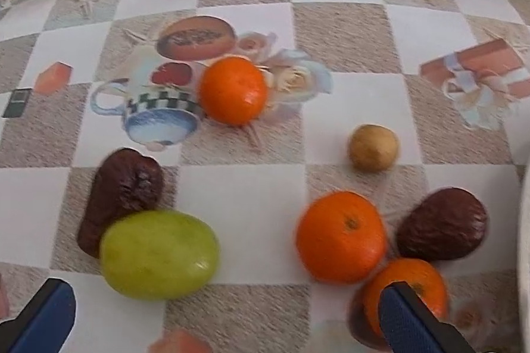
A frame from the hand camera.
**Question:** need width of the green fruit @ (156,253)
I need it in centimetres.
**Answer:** 5.1 centimetres

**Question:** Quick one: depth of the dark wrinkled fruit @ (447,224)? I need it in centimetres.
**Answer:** 14.0 centimetres

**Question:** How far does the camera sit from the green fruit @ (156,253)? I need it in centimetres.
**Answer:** 14.4 centimetres

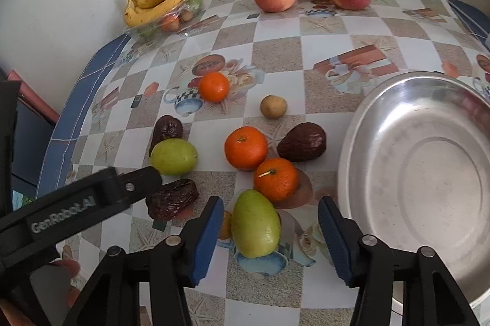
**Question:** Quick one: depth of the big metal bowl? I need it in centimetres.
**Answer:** 16.1 centimetres

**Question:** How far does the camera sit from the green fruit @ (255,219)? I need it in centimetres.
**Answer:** 14.6 centimetres

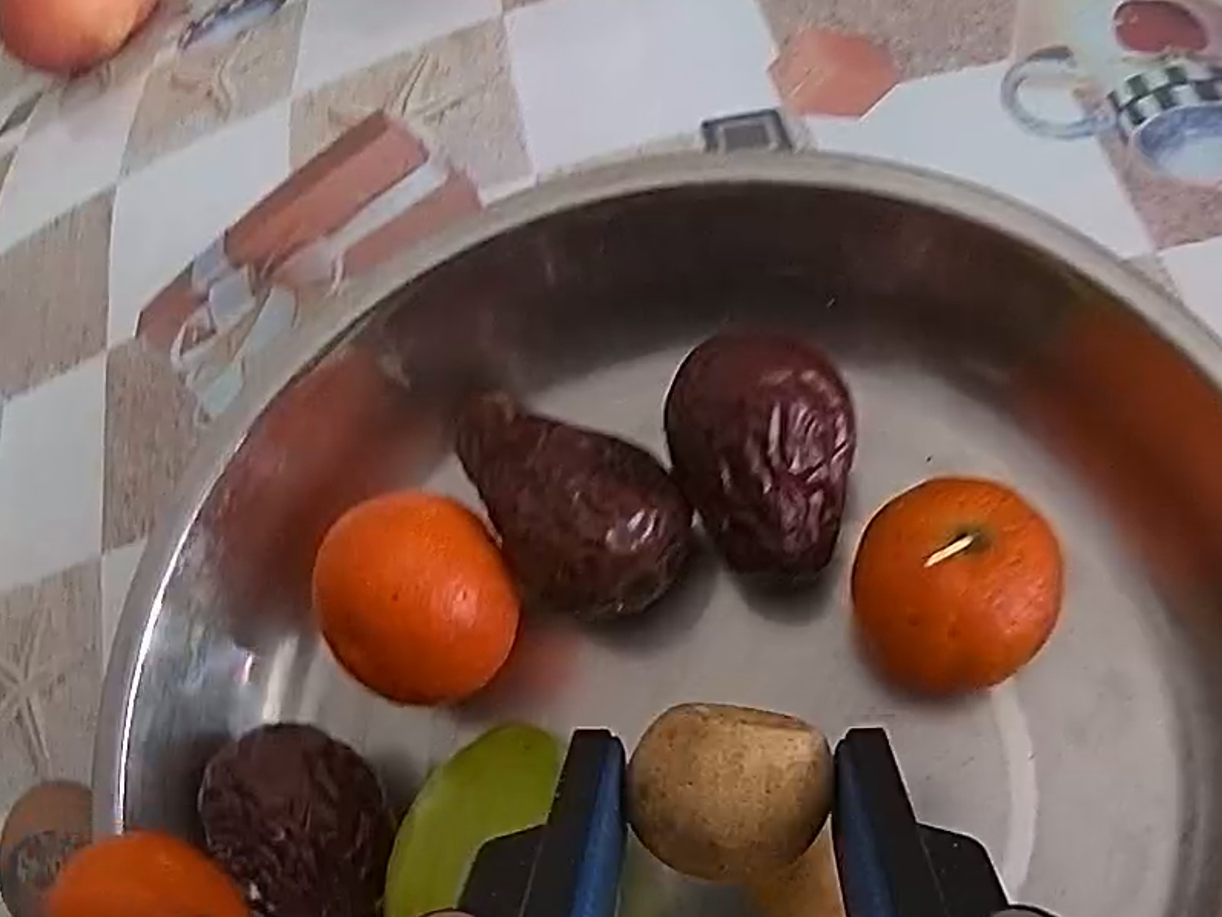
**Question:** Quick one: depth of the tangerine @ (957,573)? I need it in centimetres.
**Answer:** 14.9 centimetres

